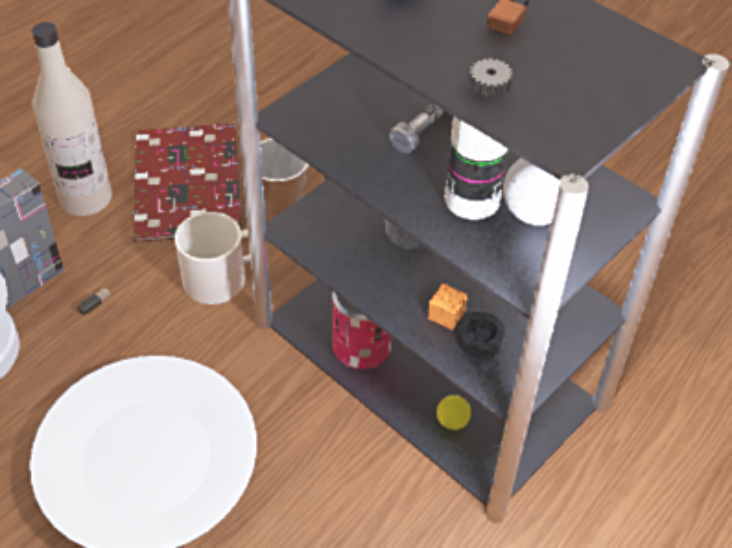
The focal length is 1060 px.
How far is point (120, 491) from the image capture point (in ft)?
4.019

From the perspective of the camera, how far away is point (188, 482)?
48.62 inches

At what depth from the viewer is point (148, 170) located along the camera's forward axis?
1.547 metres

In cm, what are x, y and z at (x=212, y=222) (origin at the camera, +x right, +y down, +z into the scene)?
(-20.3, -6.8, 140.2)

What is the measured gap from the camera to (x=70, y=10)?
180.5 cm

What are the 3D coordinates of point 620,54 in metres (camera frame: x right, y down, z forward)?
(0.219, -0.189, 0.915)

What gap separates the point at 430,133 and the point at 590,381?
0.424 metres

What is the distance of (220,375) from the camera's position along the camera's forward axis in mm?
1334

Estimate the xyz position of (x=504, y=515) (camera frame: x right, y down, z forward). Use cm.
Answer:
(15.4, 26.8, 121.0)

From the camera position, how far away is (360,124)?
1.110 m

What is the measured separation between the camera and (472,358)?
1.139m

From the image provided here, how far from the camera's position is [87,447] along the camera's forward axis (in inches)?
49.61

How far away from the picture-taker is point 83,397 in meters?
1.289

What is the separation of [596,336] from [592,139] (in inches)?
14.41
